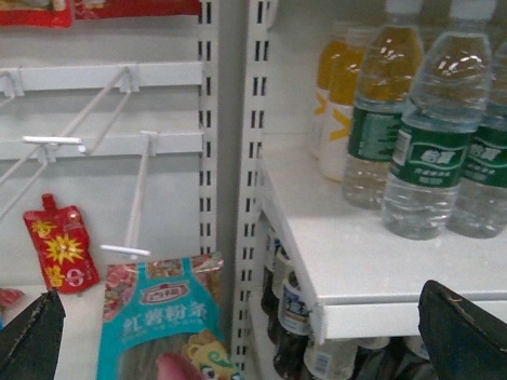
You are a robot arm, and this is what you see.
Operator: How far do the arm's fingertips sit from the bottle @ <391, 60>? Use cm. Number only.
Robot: 39.8
